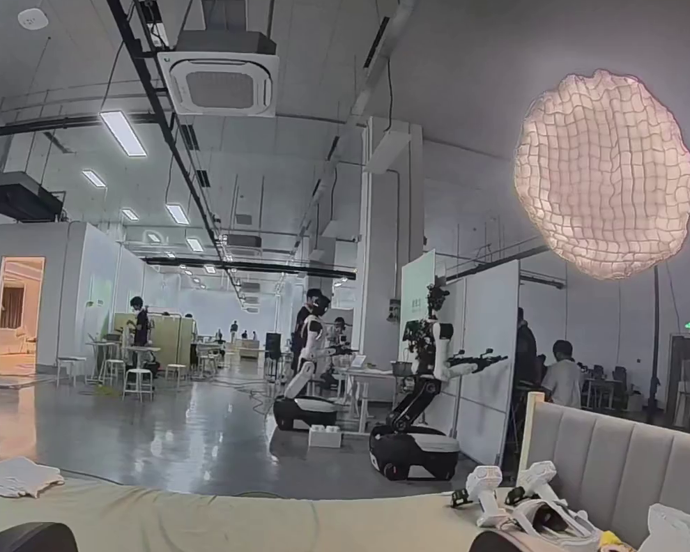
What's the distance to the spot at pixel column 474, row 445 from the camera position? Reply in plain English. About 3.31 metres.
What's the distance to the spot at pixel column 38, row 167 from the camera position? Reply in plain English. About 5.68 metres.
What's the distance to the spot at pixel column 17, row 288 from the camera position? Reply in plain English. About 5.76 metres.
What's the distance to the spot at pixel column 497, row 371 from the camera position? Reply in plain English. About 3.17 metres.
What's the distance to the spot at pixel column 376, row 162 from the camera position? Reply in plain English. About 5.43 metres.
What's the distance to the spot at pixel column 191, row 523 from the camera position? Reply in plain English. About 0.85 metres.
